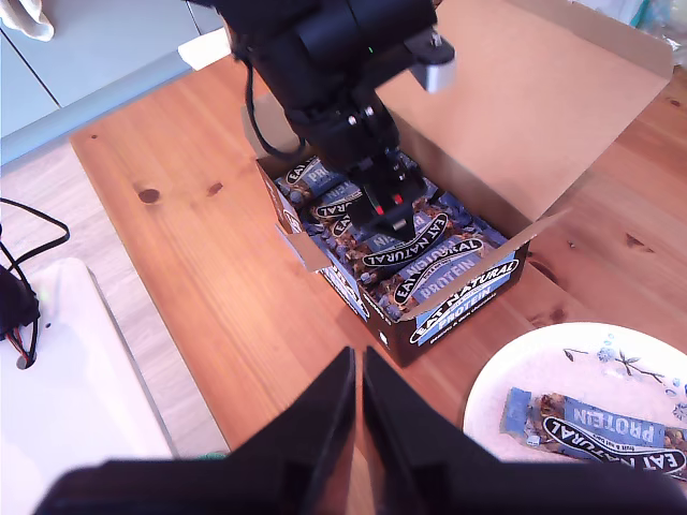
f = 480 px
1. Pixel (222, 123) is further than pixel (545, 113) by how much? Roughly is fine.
About 27 cm
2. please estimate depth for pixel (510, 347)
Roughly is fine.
About 39 cm
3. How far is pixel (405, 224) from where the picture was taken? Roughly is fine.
About 40 cm
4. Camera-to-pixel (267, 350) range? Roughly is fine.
About 46 cm
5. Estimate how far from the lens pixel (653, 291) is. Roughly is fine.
About 43 cm
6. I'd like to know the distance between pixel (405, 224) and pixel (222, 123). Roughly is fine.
About 39 cm
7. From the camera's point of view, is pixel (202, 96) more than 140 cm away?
Nope
